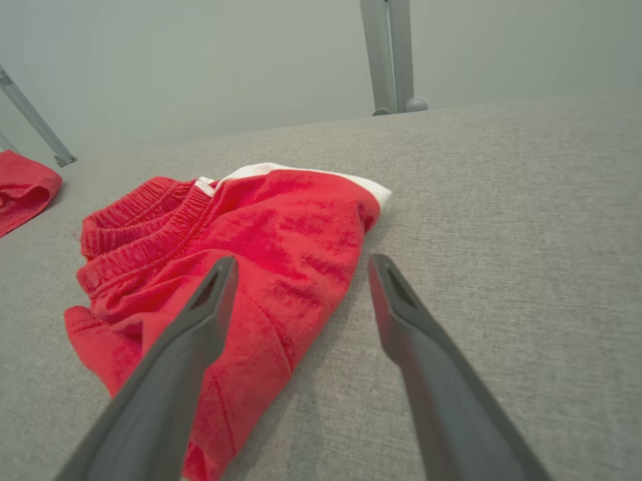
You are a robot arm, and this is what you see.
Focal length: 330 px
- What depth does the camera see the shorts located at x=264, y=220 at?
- 17.4 centimeters
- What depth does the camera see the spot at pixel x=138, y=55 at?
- 67.6 centimeters
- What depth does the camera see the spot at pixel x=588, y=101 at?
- 27.5 centimeters
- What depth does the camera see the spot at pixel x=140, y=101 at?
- 76.0 centimeters
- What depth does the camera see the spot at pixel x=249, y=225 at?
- 17.6 centimeters
